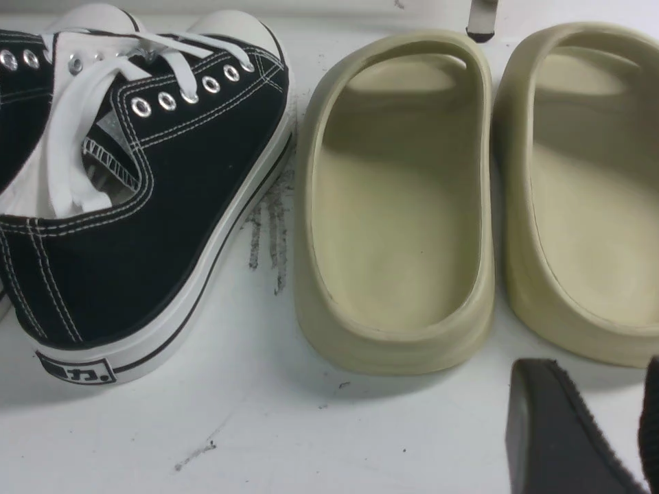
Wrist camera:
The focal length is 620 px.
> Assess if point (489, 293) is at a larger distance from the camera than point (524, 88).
no
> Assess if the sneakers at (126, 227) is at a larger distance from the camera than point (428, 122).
no
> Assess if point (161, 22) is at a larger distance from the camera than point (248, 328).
yes
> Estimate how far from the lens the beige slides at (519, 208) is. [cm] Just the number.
28.9
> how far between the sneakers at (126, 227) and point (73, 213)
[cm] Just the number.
2.6
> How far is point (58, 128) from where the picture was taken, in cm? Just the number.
27.8
